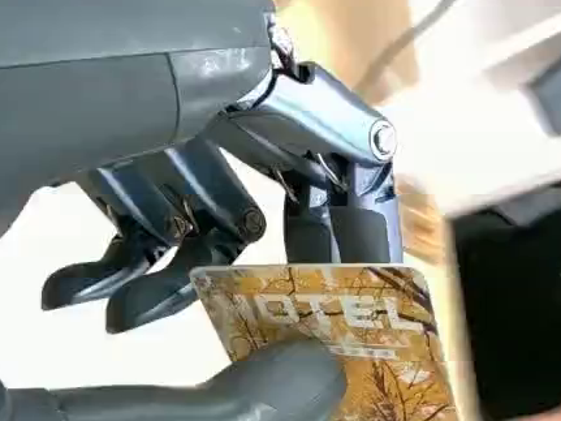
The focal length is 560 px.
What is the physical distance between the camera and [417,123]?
1.679ft

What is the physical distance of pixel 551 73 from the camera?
0.38m

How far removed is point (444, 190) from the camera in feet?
1.96

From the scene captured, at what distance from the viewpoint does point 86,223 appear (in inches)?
11.28

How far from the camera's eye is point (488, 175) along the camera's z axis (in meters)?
0.56

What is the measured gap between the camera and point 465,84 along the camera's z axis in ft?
1.51

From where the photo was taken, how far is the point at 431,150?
54.6 centimetres
